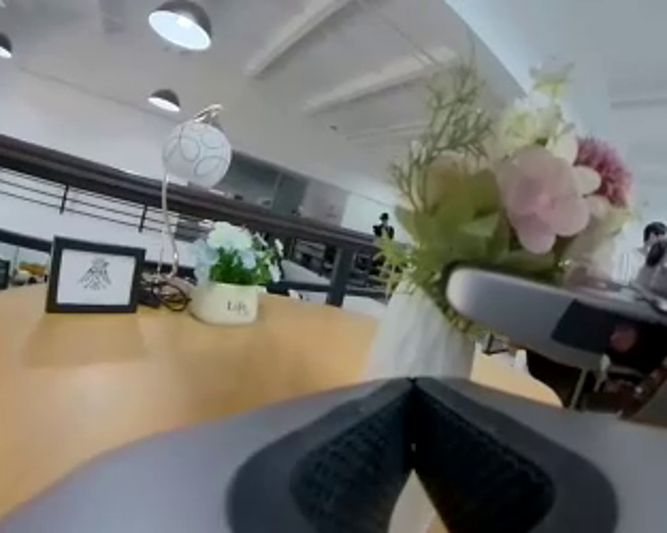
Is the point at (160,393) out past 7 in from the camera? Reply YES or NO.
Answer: YES
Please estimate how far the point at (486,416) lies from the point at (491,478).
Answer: 1.6 cm
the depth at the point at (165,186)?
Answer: 69.3 cm
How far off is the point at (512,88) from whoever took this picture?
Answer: 147.5 cm
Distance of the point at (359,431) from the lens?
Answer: 8.0 cm
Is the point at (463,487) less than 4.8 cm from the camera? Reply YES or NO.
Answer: NO
